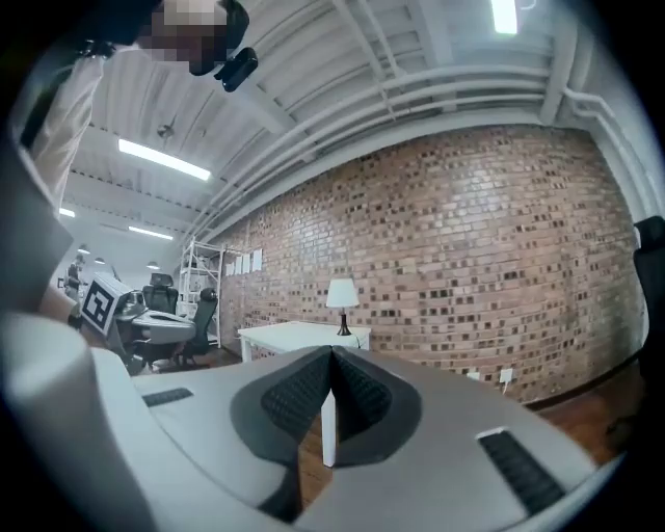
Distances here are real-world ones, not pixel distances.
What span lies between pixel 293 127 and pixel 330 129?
1.596 feet

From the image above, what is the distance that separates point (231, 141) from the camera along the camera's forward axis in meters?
1.45

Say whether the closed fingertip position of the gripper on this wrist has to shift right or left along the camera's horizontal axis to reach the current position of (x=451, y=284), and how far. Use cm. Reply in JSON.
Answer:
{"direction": "right", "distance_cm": 76.6}

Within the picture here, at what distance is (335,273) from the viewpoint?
130.9cm

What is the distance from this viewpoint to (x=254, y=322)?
5.873 ft

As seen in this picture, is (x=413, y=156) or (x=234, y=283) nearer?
(x=413, y=156)

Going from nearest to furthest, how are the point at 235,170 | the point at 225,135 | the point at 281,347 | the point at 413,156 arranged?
the point at 281,347, the point at 413,156, the point at 225,135, the point at 235,170

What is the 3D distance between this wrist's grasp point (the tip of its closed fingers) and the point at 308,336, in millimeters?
929

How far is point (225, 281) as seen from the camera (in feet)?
7.71

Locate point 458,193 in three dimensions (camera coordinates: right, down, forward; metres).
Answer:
(0.895, -0.510, 0.878)

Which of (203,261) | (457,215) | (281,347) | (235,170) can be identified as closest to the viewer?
(281,347)

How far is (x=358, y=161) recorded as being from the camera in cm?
134.3

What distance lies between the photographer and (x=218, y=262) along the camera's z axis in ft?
8.48

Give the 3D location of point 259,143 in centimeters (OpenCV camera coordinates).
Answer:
(-91.8, -152.6, 156.8)

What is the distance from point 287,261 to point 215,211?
192.4 cm

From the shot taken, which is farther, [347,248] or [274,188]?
[274,188]

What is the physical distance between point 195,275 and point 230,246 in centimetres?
95.2

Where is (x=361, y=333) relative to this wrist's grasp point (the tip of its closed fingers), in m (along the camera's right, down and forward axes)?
(0.196, 0.395, 0.877)

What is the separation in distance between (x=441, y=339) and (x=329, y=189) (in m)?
1.56

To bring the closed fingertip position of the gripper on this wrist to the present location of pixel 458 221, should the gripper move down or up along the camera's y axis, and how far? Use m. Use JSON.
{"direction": "up", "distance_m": 0.348}

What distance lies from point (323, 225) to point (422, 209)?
85.1 centimetres

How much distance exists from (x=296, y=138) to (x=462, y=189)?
5.553 ft

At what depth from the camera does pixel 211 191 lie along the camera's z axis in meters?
2.18

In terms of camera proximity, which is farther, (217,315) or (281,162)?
(217,315)

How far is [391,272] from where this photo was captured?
1.07 meters

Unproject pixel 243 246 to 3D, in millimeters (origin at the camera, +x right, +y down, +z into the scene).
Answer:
(-1333, -281, 2161)

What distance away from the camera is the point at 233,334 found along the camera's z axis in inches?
80.48
